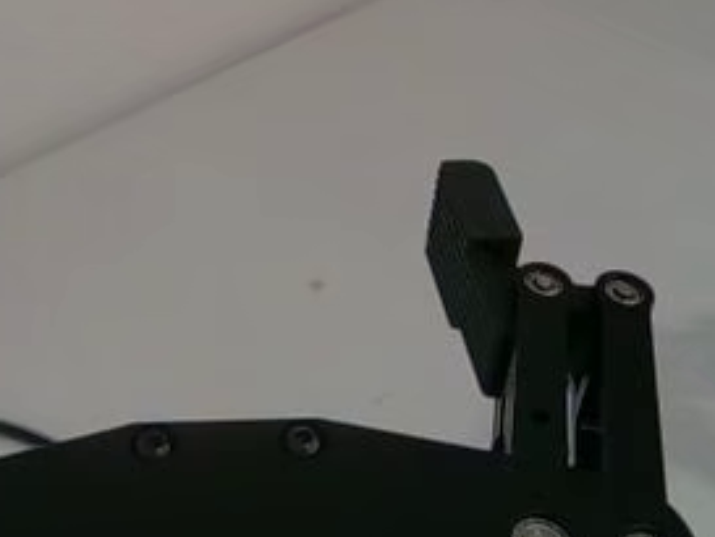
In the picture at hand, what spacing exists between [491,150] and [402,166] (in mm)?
44

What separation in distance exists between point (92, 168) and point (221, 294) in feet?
0.378

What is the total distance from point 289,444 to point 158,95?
0.463 meters

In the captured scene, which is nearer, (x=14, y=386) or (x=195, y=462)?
(x=195, y=462)

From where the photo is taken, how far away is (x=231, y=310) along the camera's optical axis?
431 millimetres

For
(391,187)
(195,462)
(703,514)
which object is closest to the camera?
(195,462)

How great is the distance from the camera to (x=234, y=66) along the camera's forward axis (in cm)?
58.0

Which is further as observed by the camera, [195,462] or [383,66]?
[383,66]

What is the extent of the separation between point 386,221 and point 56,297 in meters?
0.150

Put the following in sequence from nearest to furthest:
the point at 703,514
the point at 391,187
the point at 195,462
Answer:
the point at 195,462, the point at 703,514, the point at 391,187

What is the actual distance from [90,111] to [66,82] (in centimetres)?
2.4

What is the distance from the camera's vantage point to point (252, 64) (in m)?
0.583

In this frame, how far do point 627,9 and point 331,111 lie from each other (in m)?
0.197

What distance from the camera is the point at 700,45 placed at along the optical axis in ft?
1.923

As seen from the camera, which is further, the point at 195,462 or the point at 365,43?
the point at 365,43

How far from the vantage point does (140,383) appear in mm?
397

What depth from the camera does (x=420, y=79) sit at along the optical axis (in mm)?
566

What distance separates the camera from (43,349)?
0.407 metres

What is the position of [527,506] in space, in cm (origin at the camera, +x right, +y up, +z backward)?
(1.6, -2.3, -11.0)

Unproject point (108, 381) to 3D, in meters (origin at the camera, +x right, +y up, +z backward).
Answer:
(-0.096, -0.044, -0.397)

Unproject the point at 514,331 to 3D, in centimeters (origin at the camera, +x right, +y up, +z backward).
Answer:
(2.1, -0.8, -15.1)

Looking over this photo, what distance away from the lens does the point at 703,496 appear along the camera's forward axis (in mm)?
357

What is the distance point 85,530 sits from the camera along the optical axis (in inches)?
3.99
